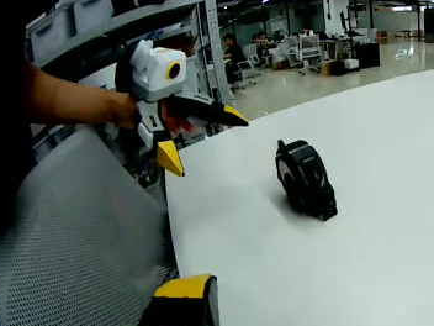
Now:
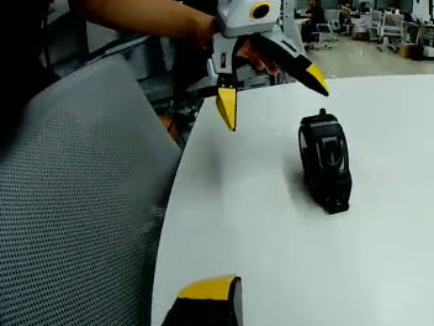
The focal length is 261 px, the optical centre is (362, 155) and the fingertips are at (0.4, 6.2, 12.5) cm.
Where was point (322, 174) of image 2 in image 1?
[309, 190]
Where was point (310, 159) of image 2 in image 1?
[294, 181]
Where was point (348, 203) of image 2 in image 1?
[336, 208]
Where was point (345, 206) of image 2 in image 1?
[334, 211]
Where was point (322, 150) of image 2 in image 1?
[304, 170]
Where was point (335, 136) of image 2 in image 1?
[312, 156]
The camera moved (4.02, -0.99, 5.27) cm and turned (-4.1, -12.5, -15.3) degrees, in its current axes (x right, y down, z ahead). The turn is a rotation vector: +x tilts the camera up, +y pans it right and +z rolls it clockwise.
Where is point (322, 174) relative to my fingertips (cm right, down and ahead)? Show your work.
Same point in image 1: (309, 190)
Lens distortion: small
Without the rotation = (309, 190) rotated by (4.1, 12.5, 15.3) degrees = (361, 163)
Disparity in x = 361 - 322 = 39 px
Pixels from centre = 361 - 362 = -1 px
Depth = (focal length · move right - pixels from centre · move ahead) / disparity = (261 · 4.02 - (-1) · 5.27) / 39 = (1049.22 - (-5.27)) / 39 = 1054.49 / 39 = 27.0 cm
Right of the camera = (x - centre x) · depth / focal length = (322 - 362) · 27.0 / 261 = -4.1 cm
Down from the camera = (y - centre y) · depth / focal length = (174 - 155) · 27.0 / 261 = 2.0 cm
From the fingertips = (right, down, depth) - fingertips = (-4.1, 2.0, 27.0) - (0.4, 6.2, 12.5) = (-4.5, -4.2, 14.5) cm
Between the fingers? no
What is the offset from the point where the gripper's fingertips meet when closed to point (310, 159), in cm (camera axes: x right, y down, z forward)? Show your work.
Same point in image 1: (294, 181)
Lens distortion: small
Without the rotation = (294, 181) rotated by (4.1, 12.5, 15.3) degrees = (350, 151)
Disparity in x = 350 - 310 = 40 px
Pixels from centre = 350 - 362 = -12 px
Depth = (focal length · move right - pixels from centre · move ahead) / disparity = (261 · 4.02 - (-12) · 5.27) / 40 = (1049.22 - (-63.24)) / 40 = 1112.46 / 40 = 27.8 cm
Right of the camera = (x - centre x) · depth / focal length = (310 - 362) · 27.8 / 261 = -5.5 cm
Down from the camera = (y - centre y) · depth / focal length = (159 - 155) · 27.8 / 261 = 0.4 cm
From the fingertips = (right, down, depth) - fingertips = (-5.5, 0.4, 27.8) - (0.4, 6.2, 12.5) = (-5.9, -5.8, 15.3) cm
Between the fingers? no
